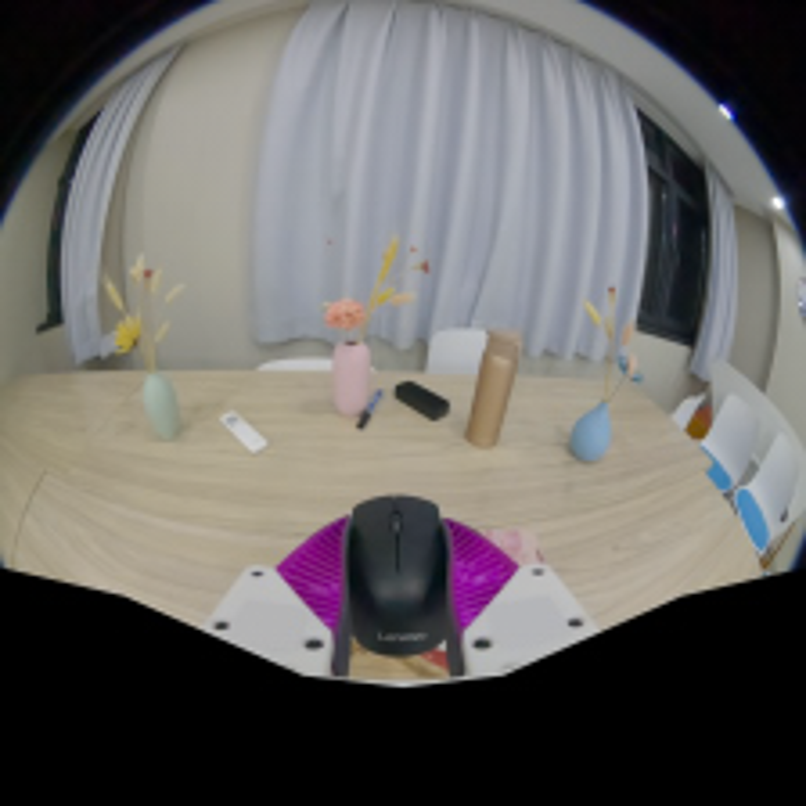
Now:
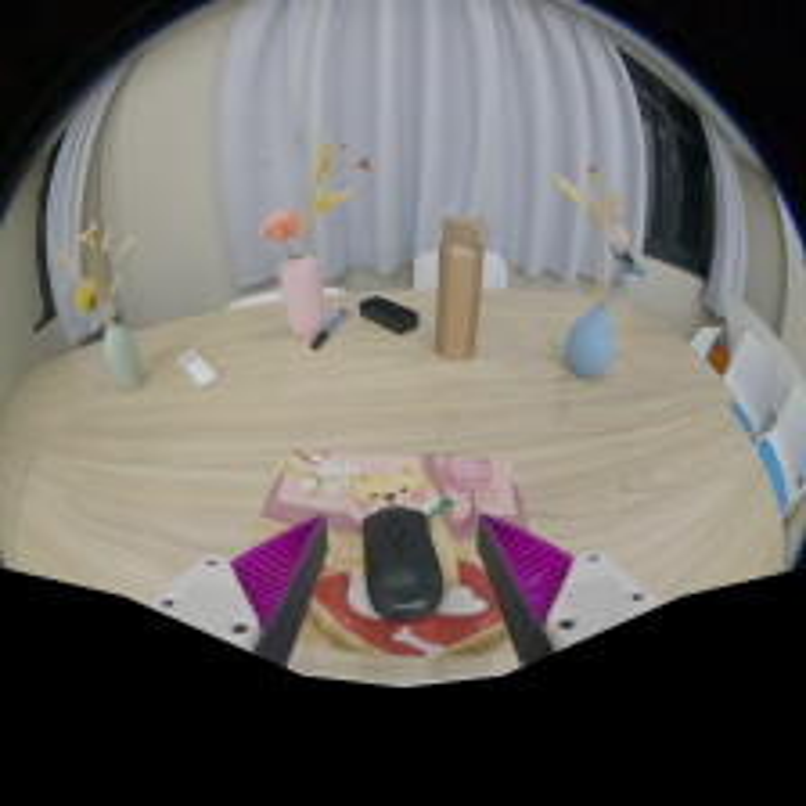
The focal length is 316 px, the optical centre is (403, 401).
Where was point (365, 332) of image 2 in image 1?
[402, 416]
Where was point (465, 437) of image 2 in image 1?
[498, 514]
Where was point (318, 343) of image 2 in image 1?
[362, 423]
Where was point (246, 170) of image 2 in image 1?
[280, 226]
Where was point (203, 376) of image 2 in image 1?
[253, 442]
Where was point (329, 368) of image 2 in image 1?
[377, 449]
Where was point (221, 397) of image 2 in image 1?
[277, 466]
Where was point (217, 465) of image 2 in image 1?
[288, 533]
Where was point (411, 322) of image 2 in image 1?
[443, 409]
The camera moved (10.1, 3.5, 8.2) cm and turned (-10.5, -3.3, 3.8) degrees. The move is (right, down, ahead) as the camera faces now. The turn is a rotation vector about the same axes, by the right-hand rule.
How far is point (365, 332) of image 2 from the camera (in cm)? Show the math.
In image 1: (402, 416)
Lens distortion: small
Corrected for the turn = (402, 416) rotated by (10.5, 3.3, -3.8) degrees = (419, 357)
Shift in x = 419 − 365 = 54 px
Pixels from centre = 419 − 403 = 16 px
Depth = (focal length × move right − pixels from centre × move ahead) / shift = (316 × 10.1 − 16 × 8.2) / 54 = (3191.6 − 131.2) / 54 = 3060.4 / 54 = 56.7 cm
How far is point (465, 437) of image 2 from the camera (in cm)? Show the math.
In image 1: (498, 514)
Lens distortion: too large to triangulate
Estimated depth ≈ 36.3 cm
